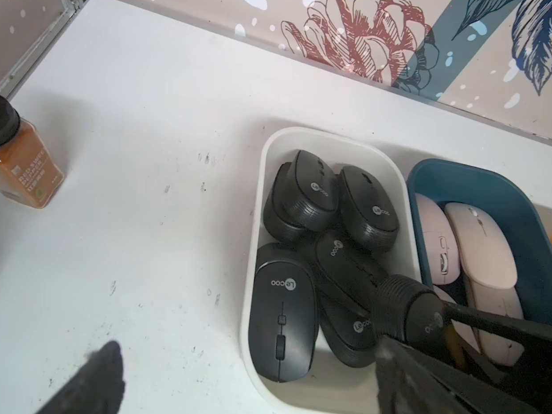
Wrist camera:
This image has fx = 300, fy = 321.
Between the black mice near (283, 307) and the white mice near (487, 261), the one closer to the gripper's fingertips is the black mice.
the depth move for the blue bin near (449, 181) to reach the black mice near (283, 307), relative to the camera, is closer
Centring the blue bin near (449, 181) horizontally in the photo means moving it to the left.
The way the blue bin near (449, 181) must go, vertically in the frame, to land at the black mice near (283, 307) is down.
